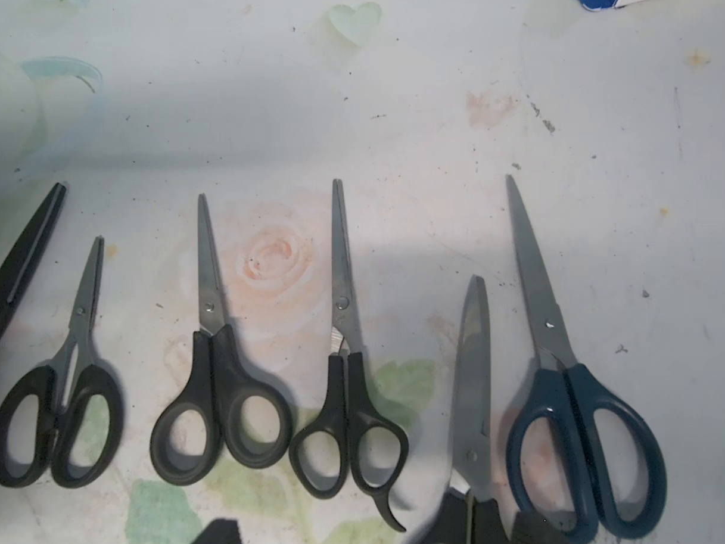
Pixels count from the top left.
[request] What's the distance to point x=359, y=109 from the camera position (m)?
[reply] 0.248
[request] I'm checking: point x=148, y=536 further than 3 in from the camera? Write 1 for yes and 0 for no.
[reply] 1
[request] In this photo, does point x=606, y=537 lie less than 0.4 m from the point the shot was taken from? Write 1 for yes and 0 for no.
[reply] 1
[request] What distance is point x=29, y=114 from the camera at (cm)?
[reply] 25.3
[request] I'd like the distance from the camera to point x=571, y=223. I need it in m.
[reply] 0.220
